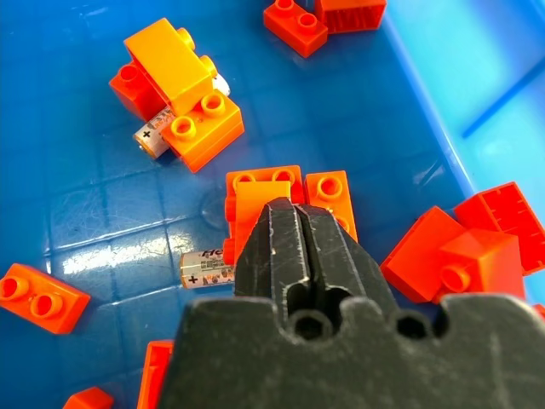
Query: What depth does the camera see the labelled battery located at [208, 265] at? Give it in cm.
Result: Approx. 12.2 centimeters.
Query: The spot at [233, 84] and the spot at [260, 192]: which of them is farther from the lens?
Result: The spot at [233, 84].
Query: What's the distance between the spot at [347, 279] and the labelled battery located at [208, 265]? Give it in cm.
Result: Approx. 6.7 centimeters.
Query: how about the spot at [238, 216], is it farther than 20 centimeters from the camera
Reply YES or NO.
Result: NO.
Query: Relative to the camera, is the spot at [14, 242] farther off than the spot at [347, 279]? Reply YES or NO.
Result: YES.
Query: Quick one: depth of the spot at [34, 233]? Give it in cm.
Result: Approx. 14.1 centimeters.
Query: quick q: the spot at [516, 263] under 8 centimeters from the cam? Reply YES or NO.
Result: NO.
